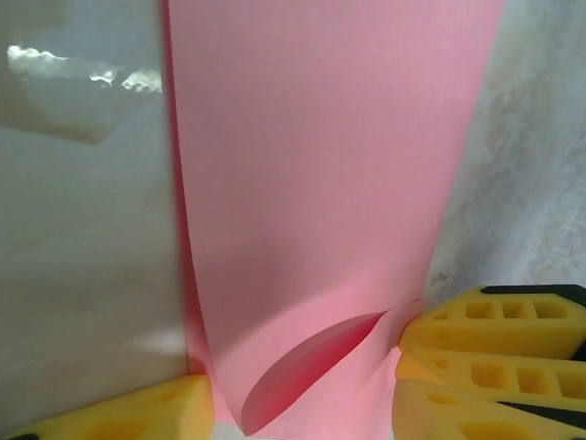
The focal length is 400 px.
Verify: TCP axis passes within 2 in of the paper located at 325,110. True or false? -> false
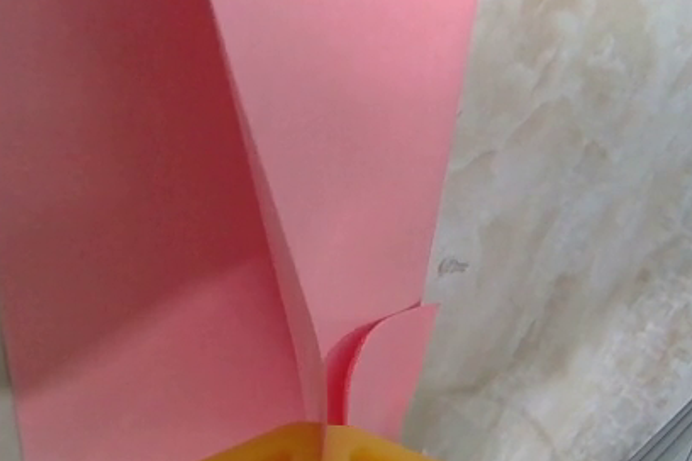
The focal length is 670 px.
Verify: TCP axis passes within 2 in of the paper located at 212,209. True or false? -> true
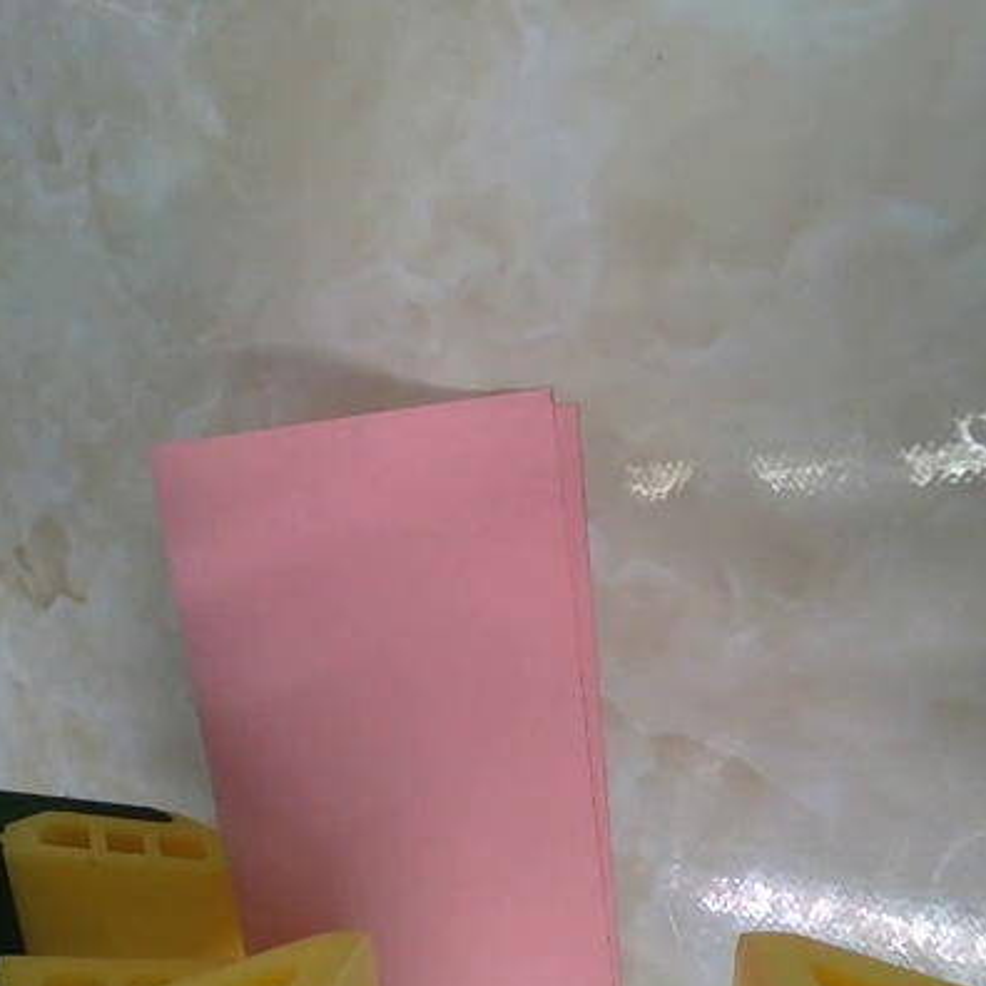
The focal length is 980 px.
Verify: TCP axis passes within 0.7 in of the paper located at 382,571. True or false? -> false
